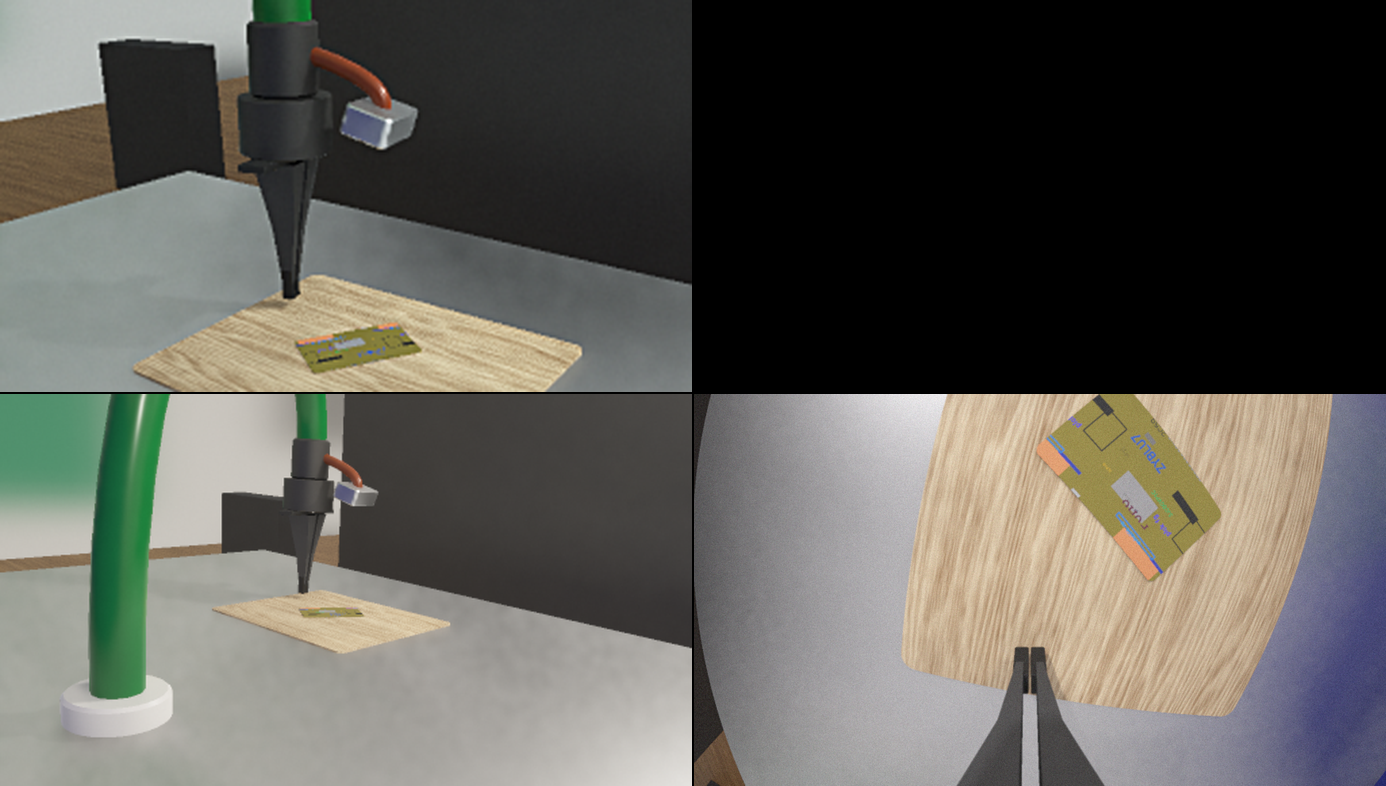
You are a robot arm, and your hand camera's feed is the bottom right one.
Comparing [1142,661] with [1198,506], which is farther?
[1142,661]

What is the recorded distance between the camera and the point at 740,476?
130mm

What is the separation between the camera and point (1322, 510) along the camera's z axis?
157mm

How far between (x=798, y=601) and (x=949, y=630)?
0.307ft

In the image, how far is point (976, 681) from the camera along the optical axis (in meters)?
0.173

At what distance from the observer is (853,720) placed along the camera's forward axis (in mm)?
182

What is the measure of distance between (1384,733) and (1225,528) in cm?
47.6

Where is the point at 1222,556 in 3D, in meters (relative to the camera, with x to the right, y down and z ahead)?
(0.097, -0.018, 0.159)

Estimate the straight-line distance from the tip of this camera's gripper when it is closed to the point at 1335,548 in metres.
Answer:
0.219

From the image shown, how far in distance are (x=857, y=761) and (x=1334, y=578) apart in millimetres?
368

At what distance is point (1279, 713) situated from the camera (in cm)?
20.6

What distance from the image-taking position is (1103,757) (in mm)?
201

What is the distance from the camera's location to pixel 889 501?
144mm

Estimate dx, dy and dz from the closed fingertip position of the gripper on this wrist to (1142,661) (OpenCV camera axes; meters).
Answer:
(0.062, 0.007, 0.015)

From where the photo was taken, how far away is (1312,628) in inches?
7.19

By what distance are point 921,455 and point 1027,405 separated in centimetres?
5.4

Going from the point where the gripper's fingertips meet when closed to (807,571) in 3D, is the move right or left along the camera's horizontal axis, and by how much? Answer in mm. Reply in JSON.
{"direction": "left", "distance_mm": 122}

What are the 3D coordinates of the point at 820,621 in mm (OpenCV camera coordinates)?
(-125, 18, 161)

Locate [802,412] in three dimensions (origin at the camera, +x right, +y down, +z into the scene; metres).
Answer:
(-0.124, -0.093, 0.125)

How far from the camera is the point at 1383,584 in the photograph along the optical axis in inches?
7.02

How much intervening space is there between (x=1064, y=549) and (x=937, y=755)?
0.510 feet

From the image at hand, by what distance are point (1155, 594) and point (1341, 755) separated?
14.81 inches
